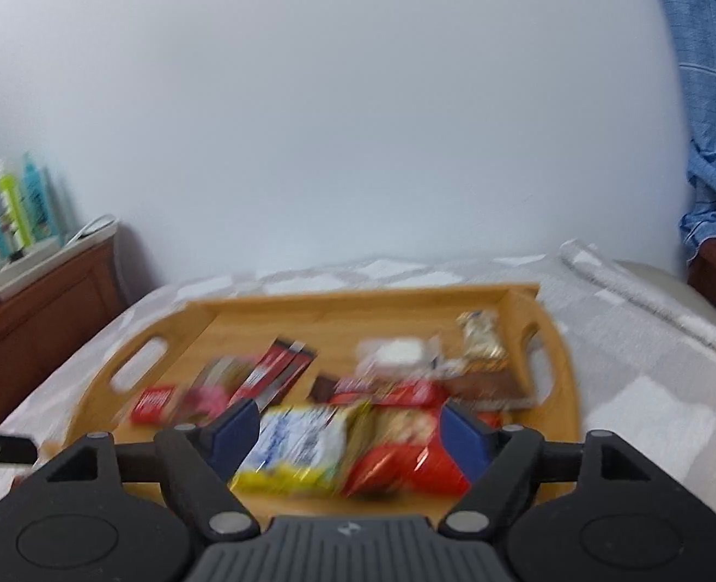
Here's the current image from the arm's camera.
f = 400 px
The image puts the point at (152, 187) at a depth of 63 cm.
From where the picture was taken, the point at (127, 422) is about 28 cm away.
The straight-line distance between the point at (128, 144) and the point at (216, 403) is 57 cm.
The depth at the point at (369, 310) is 39 cm.
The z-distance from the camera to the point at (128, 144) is 60 cm.
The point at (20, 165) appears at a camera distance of 57 cm.
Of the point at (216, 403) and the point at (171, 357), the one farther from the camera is the point at (171, 357).
